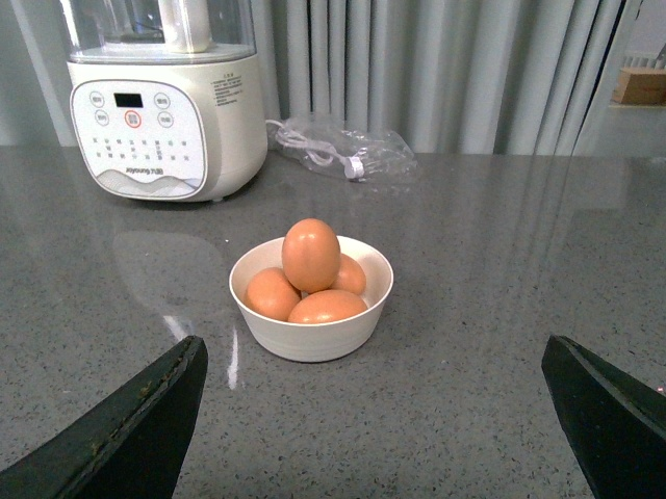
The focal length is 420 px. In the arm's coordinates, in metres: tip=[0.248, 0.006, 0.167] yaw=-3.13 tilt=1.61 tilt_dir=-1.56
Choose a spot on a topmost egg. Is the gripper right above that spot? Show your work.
Topmost egg: pixel (310, 246)
Spot straight below the gripper: below the picture
Error right in the picture: about -0.026 m
Error up in the picture: about 0.174 m
Picture right, in the arm's axes = (cos(yaw), sin(yaw)) = (cos(-3.13), sin(-3.13)) = (-1.000, -0.012)
Picture up, in the arm's axes = (-sin(yaw), cos(yaw)) = (0.012, -1.000)
Move = error right * picture right + error up * picture up = -0.026 * (-1.000, -0.012) + 0.174 * (0.012, -1.000) = (0.028, -0.174) m
Target = tip + move = (0.248, 0.006) + (0.028, -0.174) = (0.276, -0.168) m
Distance to move = sqrt(0.028^2 + (-0.174)^2) = 0.176 m
Lined up (within 0.02 m)? 0.176 >= 0.02, so no
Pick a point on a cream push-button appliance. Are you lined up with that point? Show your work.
Cream push-button appliance: pixel (168, 109)
Spot straight below the gripper: below the picture
Error right in the picture: about -0.185 m
Error up in the picture: about 0.374 m
Picture right, in the arm's axes = (cos(yaw), sin(yaw)) = (cos(-3.13), sin(-3.13)) = (-1.000, -0.012)
Picture up, in the arm's axes = (-sin(yaw), cos(yaw)) = (0.012, -1.000)
Move = error right * picture right + error up * picture up = -0.185 * (-1.000, -0.012) + 0.374 * (0.012, -1.000) = (0.189, -0.372) m
Target = tip + move = (0.248, 0.006) + (0.189, -0.372) = (0.437, -0.366) m
Distance to move = sqrt(0.189^2 + (-0.372)^2) = 0.417 m
Lined up (within 0.02 m)? 0.417 >= 0.02, so no
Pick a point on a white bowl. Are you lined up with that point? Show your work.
White bowl: pixel (331, 340)
Spot straight below the gripper: below the picture
Error right in the picture: about -0.012 m
Error up in the picture: about 0.135 m
Picture right, in the arm's axes = (cos(yaw), sin(yaw)) = (cos(-3.13), sin(-3.13)) = (-1.000, -0.012)
Picture up, in the arm's axes = (-sin(yaw), cos(yaw)) = (0.012, -1.000)
Move = error right * picture right + error up * picture up = -0.012 * (-1.000, -0.012) + 0.135 * (0.012, -1.000) = (0.014, -0.135) m
Target = tip + move = (0.248, 0.006) + (0.014, -0.135) = (0.262, -0.129) m
Distance to move = sqrt(0.014^2 + (-0.135)^2) = 0.136 m
Lined up (within 0.02 m)? 0.136 >= 0.02, so no
